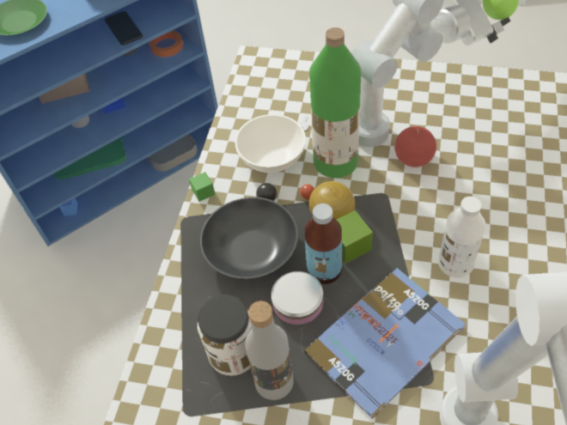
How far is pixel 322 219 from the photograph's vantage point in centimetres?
100.9

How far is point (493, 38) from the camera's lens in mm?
1277

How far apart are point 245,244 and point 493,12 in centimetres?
66.7

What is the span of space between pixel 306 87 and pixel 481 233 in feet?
1.84

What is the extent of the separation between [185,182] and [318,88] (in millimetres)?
1359

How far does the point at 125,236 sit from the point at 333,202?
128.5 centimetres

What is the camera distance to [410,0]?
1.12 metres

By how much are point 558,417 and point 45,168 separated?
1.64m

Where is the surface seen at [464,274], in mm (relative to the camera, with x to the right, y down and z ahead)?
(306, 105, 1121)

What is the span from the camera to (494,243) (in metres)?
1.16

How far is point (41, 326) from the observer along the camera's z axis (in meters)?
2.09

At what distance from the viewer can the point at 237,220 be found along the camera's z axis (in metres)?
1.21

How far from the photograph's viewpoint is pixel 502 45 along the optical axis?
8.911 feet

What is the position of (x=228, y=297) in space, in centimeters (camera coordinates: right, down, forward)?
(-8.2, 12.6, 99.0)

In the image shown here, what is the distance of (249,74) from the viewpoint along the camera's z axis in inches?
57.66

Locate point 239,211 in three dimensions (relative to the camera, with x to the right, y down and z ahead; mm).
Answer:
(-81, -2, 1212)

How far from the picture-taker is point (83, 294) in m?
2.15

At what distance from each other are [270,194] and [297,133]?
159mm
